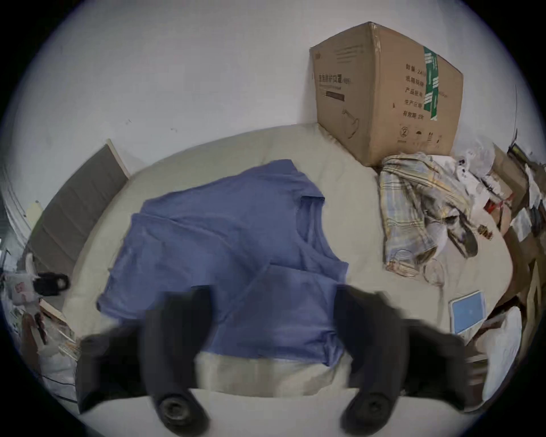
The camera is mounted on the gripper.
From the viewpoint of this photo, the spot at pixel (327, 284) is 9.9 inches away.
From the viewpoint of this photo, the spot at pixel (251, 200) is 17.2 inches away.
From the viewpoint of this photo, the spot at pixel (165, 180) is 26.1 inches away.
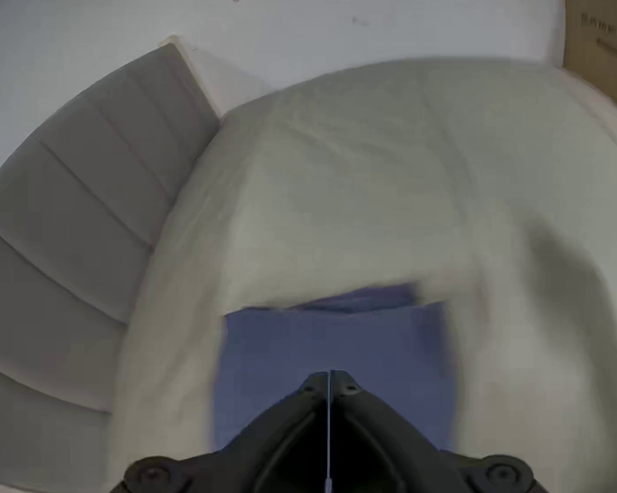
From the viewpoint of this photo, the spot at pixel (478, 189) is 11.7 inches away.
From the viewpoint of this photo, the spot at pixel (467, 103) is 17.5 inches away.
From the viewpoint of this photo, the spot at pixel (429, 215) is 11.8 inches away.
